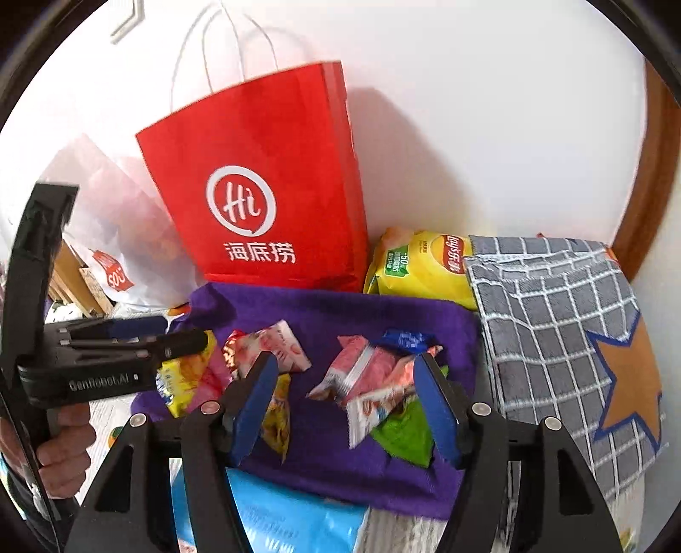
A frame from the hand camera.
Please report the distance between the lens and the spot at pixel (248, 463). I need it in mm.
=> 174 mm
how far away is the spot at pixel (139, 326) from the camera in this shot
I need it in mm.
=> 168 mm
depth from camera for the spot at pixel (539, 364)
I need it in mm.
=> 200 mm
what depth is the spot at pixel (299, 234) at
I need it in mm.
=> 257 mm
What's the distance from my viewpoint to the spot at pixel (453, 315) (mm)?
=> 259 mm
